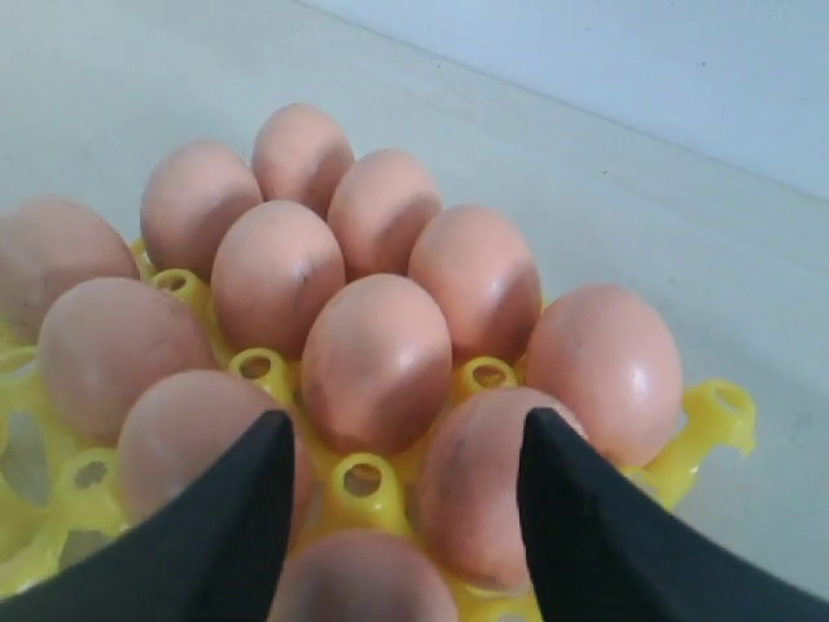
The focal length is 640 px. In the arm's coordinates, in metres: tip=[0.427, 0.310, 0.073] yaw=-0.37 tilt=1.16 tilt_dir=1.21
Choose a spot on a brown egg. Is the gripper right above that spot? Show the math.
Brown egg: at (602, 353)
Where the gripper would land: (411, 561)
Gap right in the picture ≈ 0.050 m
Gap up in the picture ≈ 0.042 m
Picture right, in the arm's axes = (cos(yaw), sin(yaw)) = (cos(-0.37), sin(-0.37)) = (0.932, -0.362)
Picture up, in the arm's axes = (-sin(yaw), cos(yaw)) = (0.362, 0.932)
Move = gap right × picture right + gap up × picture up = 0.050 × (0.932, -0.362) + 0.042 × (0.362, 0.932) = (0.062, 0.021) m
Goal = tip + move = (0.427, 0.310) + (0.062, 0.021) = (0.489, 0.331) m
Length of the move = √(0.062² + 0.021²) = 0.065 m
Lined up (within 0.02 m)? 0.065 ≥ 0.02, so no
